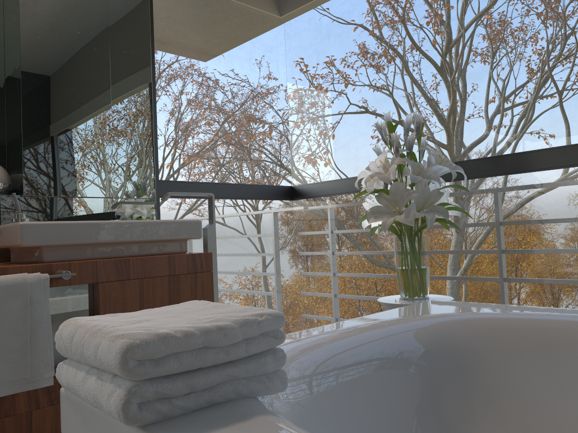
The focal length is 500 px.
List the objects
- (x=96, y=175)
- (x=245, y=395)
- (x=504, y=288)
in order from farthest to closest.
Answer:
1. (x=504, y=288)
2. (x=96, y=175)
3. (x=245, y=395)

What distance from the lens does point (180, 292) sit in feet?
6.79

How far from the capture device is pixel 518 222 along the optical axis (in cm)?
555

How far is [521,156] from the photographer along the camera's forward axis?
7.18 feet

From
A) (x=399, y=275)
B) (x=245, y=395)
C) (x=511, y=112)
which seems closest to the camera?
(x=245, y=395)

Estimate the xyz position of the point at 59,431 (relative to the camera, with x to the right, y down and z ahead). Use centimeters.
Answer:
(-78, 75, 171)

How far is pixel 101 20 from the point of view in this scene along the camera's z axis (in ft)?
7.81

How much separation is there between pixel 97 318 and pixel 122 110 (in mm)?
1737

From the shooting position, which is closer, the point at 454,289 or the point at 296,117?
the point at 296,117

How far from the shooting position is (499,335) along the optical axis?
56.1 inches

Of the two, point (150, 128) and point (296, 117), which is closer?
point (150, 128)

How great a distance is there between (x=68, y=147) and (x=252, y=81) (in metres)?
3.86

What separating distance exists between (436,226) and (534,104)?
9.65 metres

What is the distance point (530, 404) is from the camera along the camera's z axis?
4.34 ft

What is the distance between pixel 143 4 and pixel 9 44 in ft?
2.22

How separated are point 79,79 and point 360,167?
11.3 ft

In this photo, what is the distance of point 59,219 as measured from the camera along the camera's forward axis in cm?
220

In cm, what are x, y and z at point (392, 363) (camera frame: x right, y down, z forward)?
(27, 40, 131)

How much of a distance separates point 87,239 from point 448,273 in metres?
14.3

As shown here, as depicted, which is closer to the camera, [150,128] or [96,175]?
[96,175]

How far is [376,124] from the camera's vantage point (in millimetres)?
2131

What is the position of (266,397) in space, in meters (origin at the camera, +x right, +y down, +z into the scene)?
(-0.04, 0.33, 0.89)

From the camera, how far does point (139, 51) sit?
2.52 m
